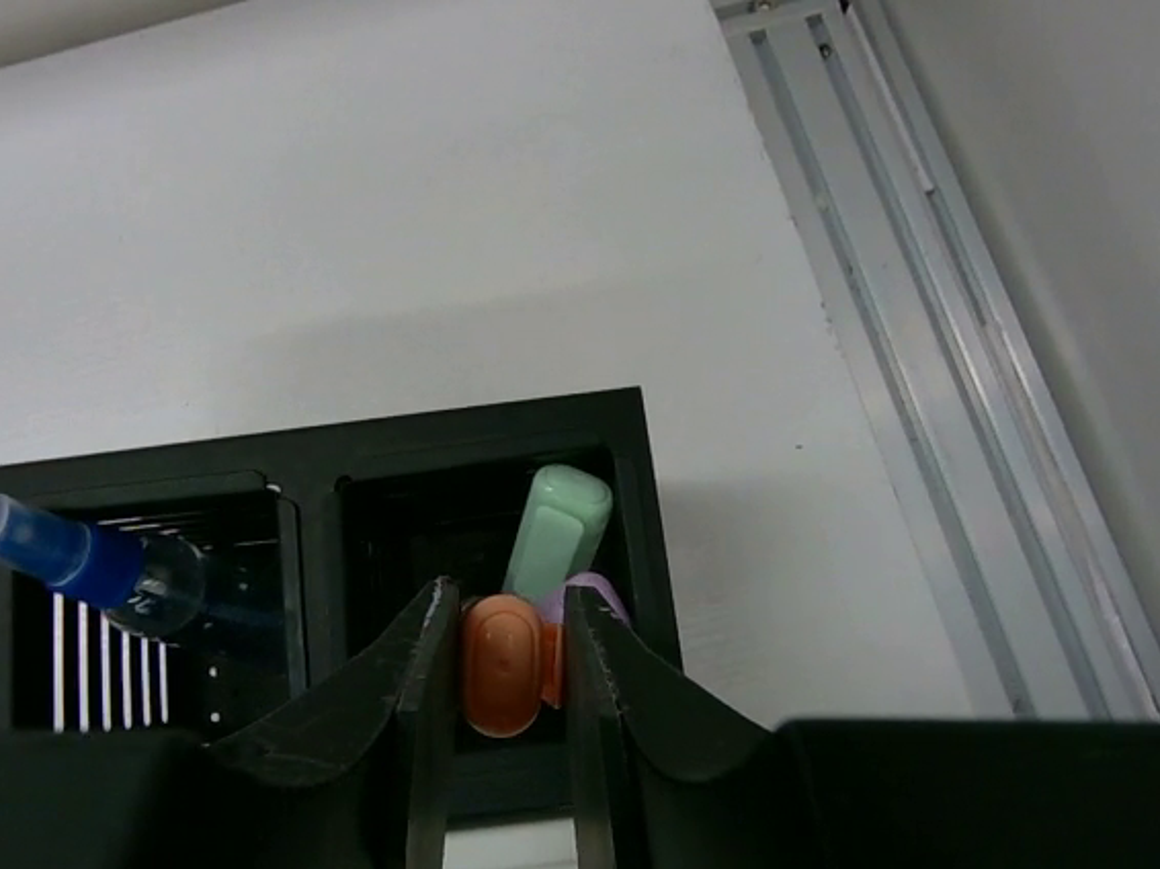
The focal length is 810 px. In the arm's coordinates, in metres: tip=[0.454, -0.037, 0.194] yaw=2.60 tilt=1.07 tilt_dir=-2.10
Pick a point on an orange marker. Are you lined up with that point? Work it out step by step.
Orange marker: pixel (511, 667)
Spot straight below the gripper: (509, 601)
Gap right in the picture ≈ 0.001 m
Gap up in the picture ≈ -0.012 m
Picture right, in the arm's axes = (cos(yaw), sin(yaw)) = (cos(2.60), sin(2.60)) = (-0.857, 0.516)
Picture up, in the arm's axes = (-sin(yaw), cos(yaw)) = (-0.516, -0.857)
Move = gap right · picture right + gap up · picture up = 0.001 · (-0.857, 0.516) + (-0.012) · (-0.516, -0.857) = (0.005, 0.011) m
New position = tip + move = (0.454, -0.037) + (0.005, 0.011) = (0.459, -0.026) m
Distance to move = √(0.005² + 0.011²) = 0.012 m
Lined up (within 0.02 m)? 0.012 < 0.02, so yes
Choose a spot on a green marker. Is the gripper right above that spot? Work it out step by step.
Green marker: pixel (558, 529)
Spot straight below the gripper: (509, 601)
Gap right in the picture ≈ 0.010 m
Gap up in the picture ≈ 0.024 m
Picture right, in the arm's axes = (cos(yaw), sin(yaw)) = (cos(2.60), sin(2.60)) = (-0.857, 0.516)
Picture up, in the arm's axes = (-sin(yaw), cos(yaw)) = (-0.516, -0.857)
Move = gap right · picture right + gap up · picture up = 0.010 · (-0.857, 0.516) + 0.024 · (-0.516, -0.857) = (-0.021, -0.015) m
New position = tip + move = (0.454, -0.037) + (-0.021, -0.015) = (0.433, -0.052) m
Distance to move = √((-0.021)² + (-0.015)²) = 0.026 m
Lined up (within 0.02 m)? 0.026 ≥ 0.02, so no
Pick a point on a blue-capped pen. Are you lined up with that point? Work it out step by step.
Blue-capped pen: pixel (87, 558)
Spot straight below the gripper: (509, 601)
Gap right in the picture ≈ -0.117 m
Gap up in the picture ≈ 0.017 m
Picture right, in the arm's axes = (cos(yaw), sin(yaw)) = (cos(2.60), sin(2.60)) = (-0.857, 0.516)
Picture up, in the arm's axes = (-sin(yaw), cos(yaw)) = (-0.516, -0.857)
Move = gap right · picture right + gap up · picture up = -0.117 · (-0.857, 0.516) + 0.017 · (-0.516, -0.857) = (0.091, -0.075) m
New position = tip + move = (0.454, -0.037) + (0.091, -0.075) = (0.545, -0.112) m
Distance to move = √(0.091² + (-0.075)²) = 0.118 m
Lined up (within 0.02 m)? 0.118 ≥ 0.02, so no
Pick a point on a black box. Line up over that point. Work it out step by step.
Black box: pixel (322, 462)
Spot straight below the gripper: (509, 601)
Gap right in the picture ≈ -0.053 m
Gap up in the picture ≈ 0.043 m
Picture right, in the arm's axes = (cos(yaw), sin(yaw)) = (cos(2.60), sin(2.60)) = (-0.857, 0.516)
Picture up, in the arm's axes = (-sin(yaw), cos(yaw)) = (-0.516, -0.857)
Move = gap right · picture right + gap up · picture up = -0.053 · (-0.857, 0.516) + 0.043 · (-0.516, -0.857) = (0.023, -0.064) m
New position = tip + move = (0.454, -0.037) + (0.023, -0.064) = (0.477, -0.101) m
Distance to move = √(0.023² + (-0.064)²) = 0.068 m
Already lined up (within 0.02 m)? 0.068 ≥ 0.02, so no
